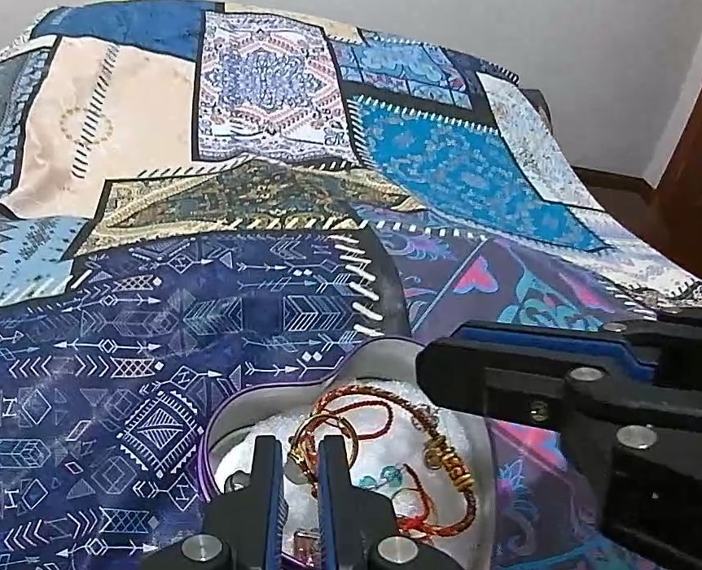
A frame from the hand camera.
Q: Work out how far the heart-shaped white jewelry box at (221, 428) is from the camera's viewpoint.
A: approximately 14.4 cm
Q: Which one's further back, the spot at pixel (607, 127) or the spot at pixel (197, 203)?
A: the spot at pixel (607, 127)
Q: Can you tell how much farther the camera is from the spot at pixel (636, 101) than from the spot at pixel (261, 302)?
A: approximately 150.6 cm
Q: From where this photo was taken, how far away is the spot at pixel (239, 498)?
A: approximately 8.9 cm
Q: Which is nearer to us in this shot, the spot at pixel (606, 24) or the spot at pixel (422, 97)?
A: the spot at pixel (422, 97)
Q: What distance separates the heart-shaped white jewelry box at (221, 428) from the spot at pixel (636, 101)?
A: approximately 214.8 cm
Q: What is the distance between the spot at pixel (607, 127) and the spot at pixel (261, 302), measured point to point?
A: approximately 201.8 cm
